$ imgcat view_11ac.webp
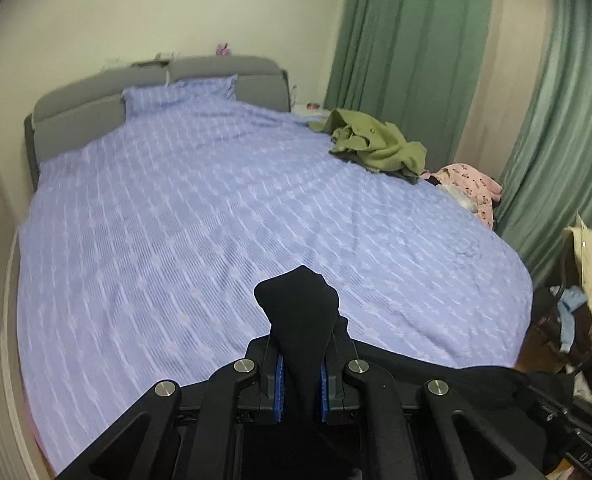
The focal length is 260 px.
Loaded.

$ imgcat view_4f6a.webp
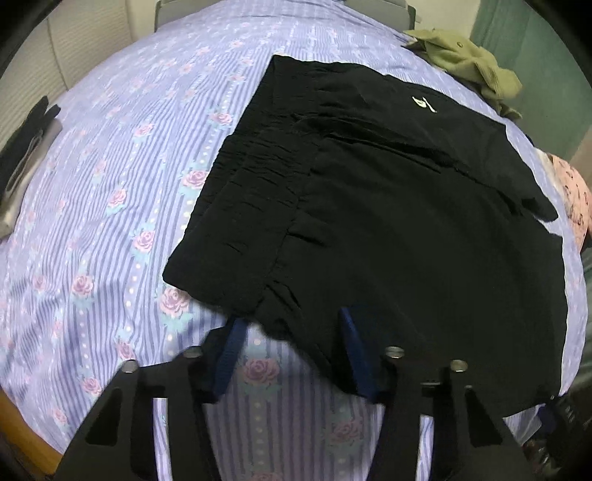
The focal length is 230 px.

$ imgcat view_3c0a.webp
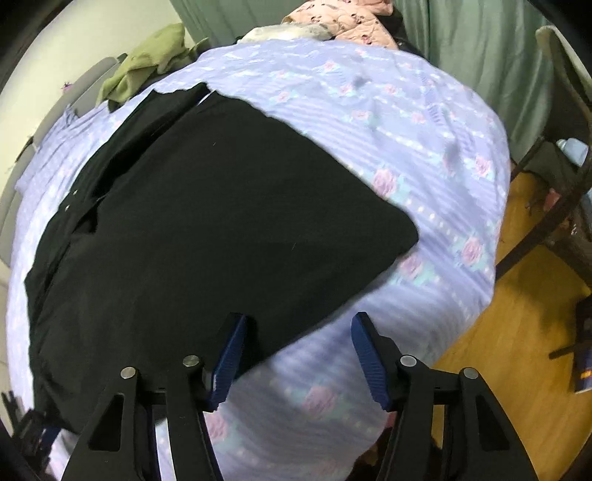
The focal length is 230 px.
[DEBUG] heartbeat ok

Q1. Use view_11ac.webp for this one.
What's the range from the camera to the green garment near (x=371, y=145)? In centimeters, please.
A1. Around 109.1 cm.

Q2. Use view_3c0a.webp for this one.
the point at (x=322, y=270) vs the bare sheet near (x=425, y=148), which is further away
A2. The bare sheet near (x=425, y=148) is the more distant one.

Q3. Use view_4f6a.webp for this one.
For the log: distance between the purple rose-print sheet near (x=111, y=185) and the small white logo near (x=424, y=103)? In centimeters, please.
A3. My estimate is 39.0 cm.

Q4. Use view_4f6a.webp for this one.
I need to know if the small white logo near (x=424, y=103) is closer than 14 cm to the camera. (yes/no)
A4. No.

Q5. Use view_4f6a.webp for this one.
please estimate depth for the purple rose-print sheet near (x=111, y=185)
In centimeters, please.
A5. It's about 14.8 cm away.

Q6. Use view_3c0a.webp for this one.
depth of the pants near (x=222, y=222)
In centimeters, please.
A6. I'd say 15.0 cm.

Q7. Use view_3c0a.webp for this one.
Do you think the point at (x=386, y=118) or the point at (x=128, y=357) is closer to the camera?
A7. The point at (x=128, y=357), by the look of it.

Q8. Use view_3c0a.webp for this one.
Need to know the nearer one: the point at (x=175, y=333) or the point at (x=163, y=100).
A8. The point at (x=175, y=333) is closest.

